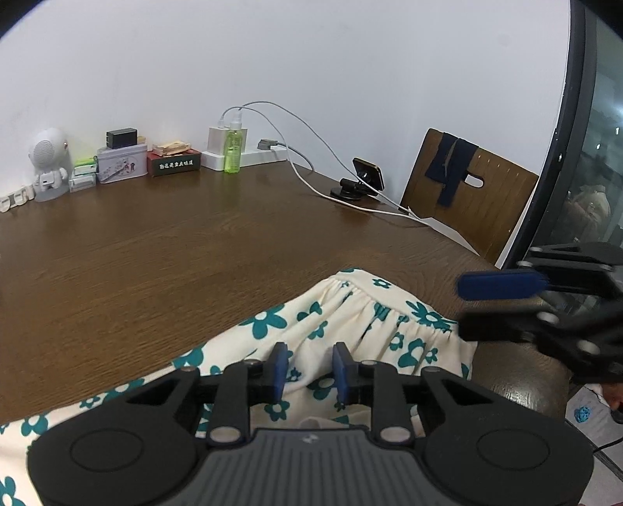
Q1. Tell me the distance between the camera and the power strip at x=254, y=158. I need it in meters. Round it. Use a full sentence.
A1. Measured from the camera, the power strip at x=254, y=158 is 0.58 m away.

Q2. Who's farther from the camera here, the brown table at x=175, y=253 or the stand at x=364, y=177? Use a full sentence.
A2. Between the stand at x=364, y=177 and the brown table at x=175, y=253, the one that lies farther from the camera is the stand.

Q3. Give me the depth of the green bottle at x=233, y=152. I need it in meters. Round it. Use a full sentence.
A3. Seen from the camera, the green bottle at x=233, y=152 lies at a depth of 0.51 m.

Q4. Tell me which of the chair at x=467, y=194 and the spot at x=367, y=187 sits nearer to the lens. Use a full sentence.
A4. In the depth comparison of the chair at x=467, y=194 and the spot at x=367, y=187, the closer one is the spot at x=367, y=187.

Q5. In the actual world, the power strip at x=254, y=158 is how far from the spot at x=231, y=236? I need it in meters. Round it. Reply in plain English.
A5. Straight-line distance, the power strip at x=254, y=158 to the spot at x=231, y=236: 0.34 m.

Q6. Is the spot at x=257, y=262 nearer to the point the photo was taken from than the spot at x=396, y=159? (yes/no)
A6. yes

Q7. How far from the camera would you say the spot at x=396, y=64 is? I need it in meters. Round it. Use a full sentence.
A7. Relative to the camera, the spot at x=396, y=64 sits at a depth of 0.78 m.

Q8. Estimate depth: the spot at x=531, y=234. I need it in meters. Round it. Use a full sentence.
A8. The camera is separated from the spot at x=531, y=234 by 0.87 m.

